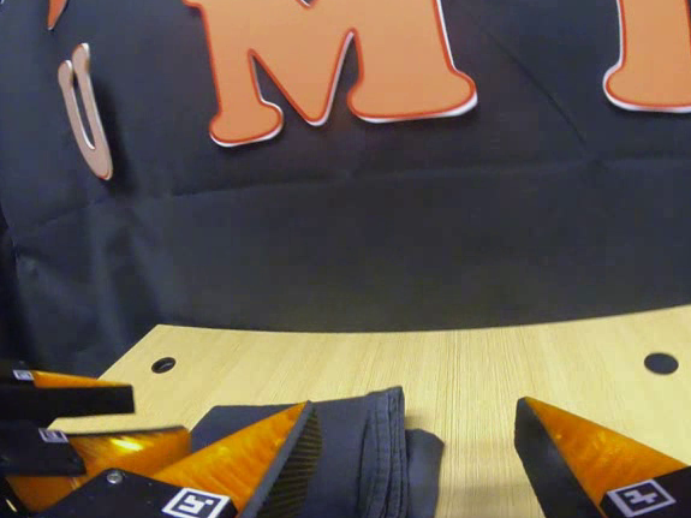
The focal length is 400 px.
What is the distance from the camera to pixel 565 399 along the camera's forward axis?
405 millimetres

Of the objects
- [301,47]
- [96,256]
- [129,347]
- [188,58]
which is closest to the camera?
[301,47]

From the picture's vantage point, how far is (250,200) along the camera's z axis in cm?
57.8

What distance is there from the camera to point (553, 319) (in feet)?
1.837

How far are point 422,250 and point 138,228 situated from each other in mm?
572

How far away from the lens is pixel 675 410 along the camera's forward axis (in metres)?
0.304

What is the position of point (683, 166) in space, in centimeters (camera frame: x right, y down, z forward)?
(43.8, -13.8, 34.9)

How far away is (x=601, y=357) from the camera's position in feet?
1.487

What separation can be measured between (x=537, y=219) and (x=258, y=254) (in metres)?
0.440

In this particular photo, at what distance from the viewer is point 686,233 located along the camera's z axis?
1.317ft

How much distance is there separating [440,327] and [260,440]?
1.789 ft

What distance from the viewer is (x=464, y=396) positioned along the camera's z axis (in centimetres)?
47.2

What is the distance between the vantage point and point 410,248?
54.9 cm

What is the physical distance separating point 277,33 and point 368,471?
58.2 centimetres

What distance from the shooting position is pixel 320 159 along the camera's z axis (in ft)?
1.647

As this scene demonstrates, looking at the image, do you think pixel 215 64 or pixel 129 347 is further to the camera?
pixel 129 347

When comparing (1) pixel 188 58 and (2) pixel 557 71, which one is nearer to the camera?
(2) pixel 557 71

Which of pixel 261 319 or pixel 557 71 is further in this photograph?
pixel 261 319

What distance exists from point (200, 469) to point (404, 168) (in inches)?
17.55

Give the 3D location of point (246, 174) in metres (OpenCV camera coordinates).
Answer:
(-0.150, -0.140, 0.553)

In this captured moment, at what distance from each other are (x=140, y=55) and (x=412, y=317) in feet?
2.239

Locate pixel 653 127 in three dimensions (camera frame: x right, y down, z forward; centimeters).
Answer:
(37.3, -18.5, 33.8)

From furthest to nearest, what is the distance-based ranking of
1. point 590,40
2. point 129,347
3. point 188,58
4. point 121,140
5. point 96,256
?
point 129,347 → point 96,256 → point 121,140 → point 188,58 → point 590,40
